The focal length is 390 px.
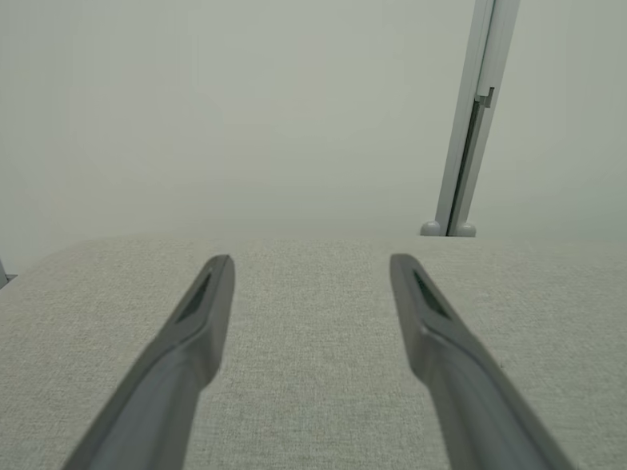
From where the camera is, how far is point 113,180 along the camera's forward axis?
77.8cm

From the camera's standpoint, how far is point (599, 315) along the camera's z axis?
32.4 cm

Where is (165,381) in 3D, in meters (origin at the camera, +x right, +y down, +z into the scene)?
(-0.026, 0.026, 0.069)

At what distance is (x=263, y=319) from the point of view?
31.7 cm

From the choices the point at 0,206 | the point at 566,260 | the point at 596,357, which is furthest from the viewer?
the point at 0,206

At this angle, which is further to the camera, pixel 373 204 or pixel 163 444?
pixel 373 204

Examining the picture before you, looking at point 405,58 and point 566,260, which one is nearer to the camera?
point 566,260

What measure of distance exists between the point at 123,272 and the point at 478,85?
2.124 ft

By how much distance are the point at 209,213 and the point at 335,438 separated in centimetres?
64.8

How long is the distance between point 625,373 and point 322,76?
1.975 ft

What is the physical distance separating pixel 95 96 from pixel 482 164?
28.82 inches

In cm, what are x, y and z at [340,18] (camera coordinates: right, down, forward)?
(4.6, -36.1, 64.2)

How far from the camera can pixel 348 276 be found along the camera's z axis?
0.380 meters

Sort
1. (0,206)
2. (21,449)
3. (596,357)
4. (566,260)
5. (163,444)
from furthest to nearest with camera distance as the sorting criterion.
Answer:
(0,206) > (566,260) > (596,357) > (21,449) > (163,444)

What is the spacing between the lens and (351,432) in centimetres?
22.6

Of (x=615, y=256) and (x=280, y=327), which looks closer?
(x=280, y=327)

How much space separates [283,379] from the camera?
261 mm

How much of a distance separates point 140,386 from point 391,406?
209mm

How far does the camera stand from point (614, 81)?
2.174 ft

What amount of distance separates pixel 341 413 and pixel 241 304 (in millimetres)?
133

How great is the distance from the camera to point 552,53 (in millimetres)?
649

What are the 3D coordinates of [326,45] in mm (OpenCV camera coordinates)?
(24, -324, 662)

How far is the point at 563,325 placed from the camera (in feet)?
1.019
